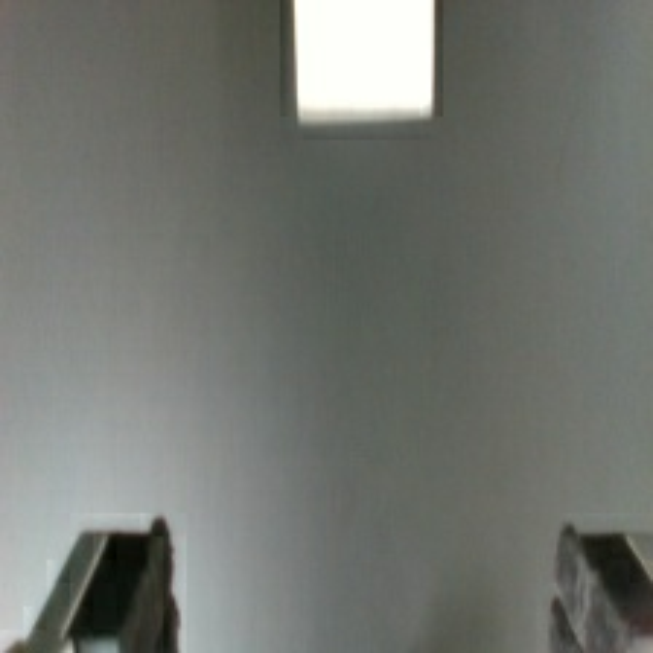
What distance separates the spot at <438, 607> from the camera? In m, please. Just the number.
0.159
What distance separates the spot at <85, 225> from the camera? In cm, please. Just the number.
13.9
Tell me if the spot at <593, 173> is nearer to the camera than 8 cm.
no
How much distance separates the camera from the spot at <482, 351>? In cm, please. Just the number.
14.6
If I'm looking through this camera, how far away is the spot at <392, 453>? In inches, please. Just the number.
5.9
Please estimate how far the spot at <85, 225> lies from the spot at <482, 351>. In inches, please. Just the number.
4.9
